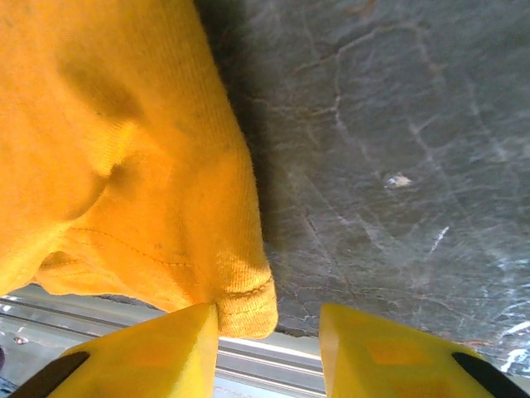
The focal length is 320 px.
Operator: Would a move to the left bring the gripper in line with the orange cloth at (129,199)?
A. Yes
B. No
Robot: A
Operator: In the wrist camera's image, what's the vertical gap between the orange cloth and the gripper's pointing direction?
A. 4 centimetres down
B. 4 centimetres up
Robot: B
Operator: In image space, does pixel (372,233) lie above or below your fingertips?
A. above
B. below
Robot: A
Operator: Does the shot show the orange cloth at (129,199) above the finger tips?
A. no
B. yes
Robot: B
